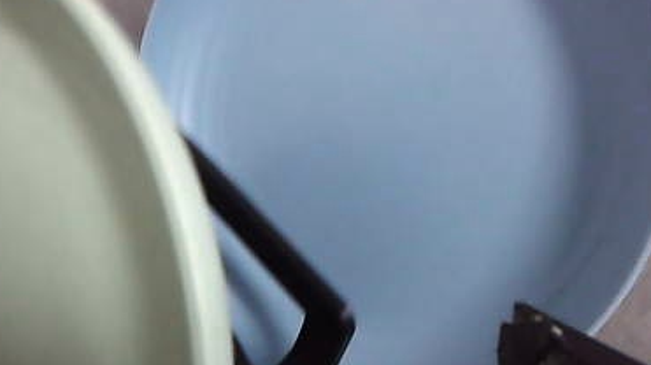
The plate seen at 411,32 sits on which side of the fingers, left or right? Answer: right
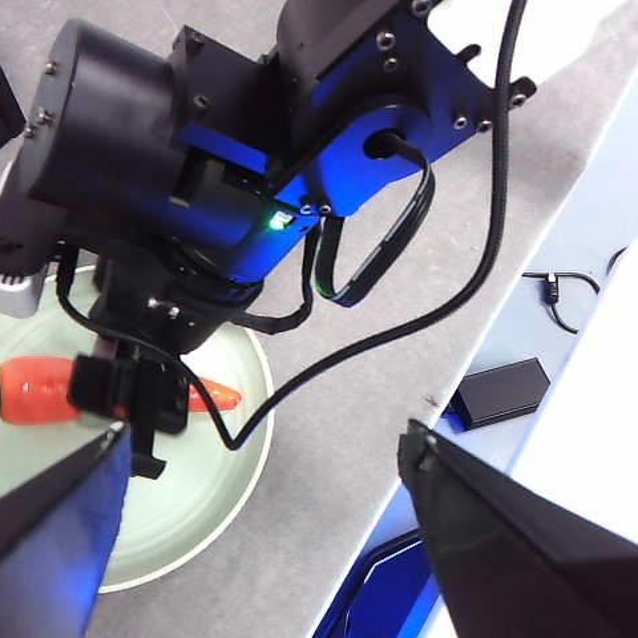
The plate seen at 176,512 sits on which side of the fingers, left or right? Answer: left
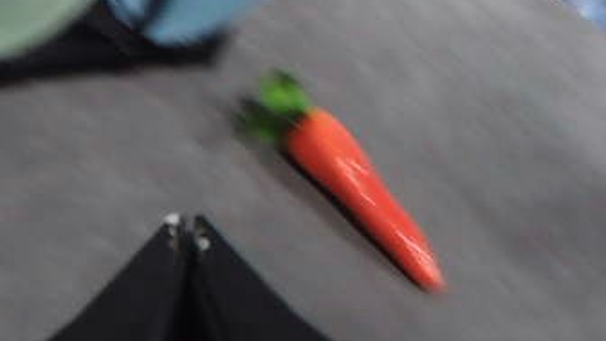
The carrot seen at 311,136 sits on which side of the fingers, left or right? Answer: right
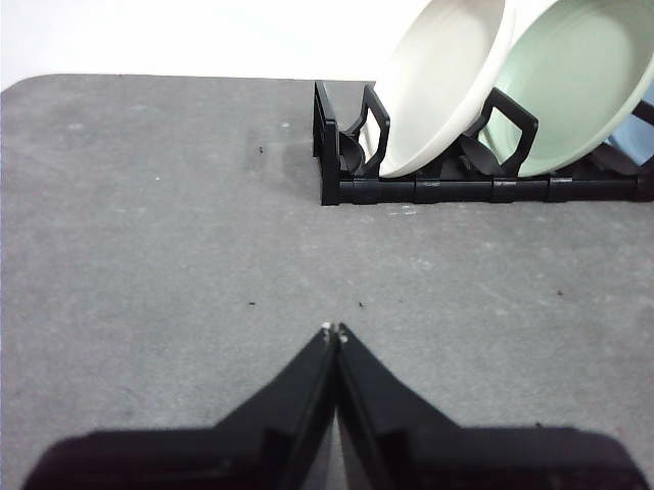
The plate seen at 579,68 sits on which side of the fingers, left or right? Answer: right
